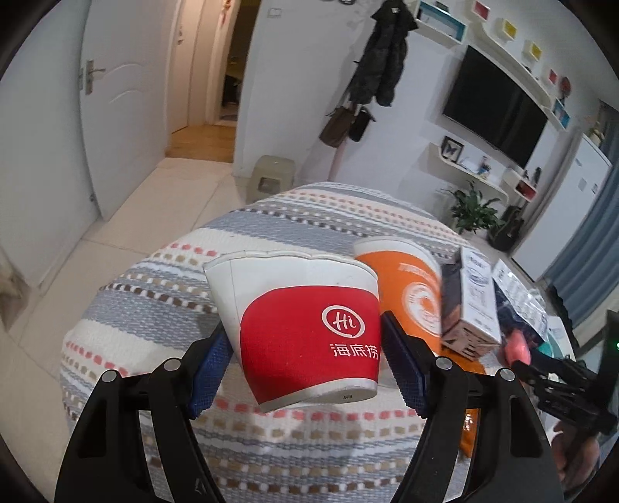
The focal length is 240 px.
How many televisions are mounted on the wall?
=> There is one television on the wall.
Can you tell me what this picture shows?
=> A black gripper is around a red and white paper cup above a table with a striped cloth, with other items beside it and a living room with a wall-mounted TV, shelves and an open door behind.
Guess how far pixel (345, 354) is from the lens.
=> 0.086 metres
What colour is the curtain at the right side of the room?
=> The curtain is blue-grey.
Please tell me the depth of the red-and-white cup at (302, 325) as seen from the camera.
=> 0.090 metres
